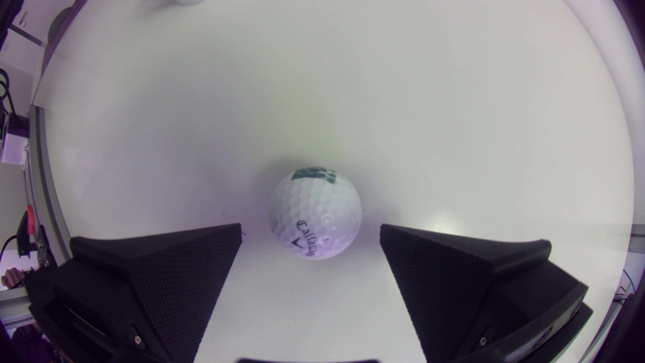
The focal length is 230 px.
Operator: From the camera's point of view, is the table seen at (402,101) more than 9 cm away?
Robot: yes
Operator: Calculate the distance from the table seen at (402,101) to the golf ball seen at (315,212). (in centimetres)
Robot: about 9.0 cm
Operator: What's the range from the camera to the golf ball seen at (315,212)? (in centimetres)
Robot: about 8.8 cm
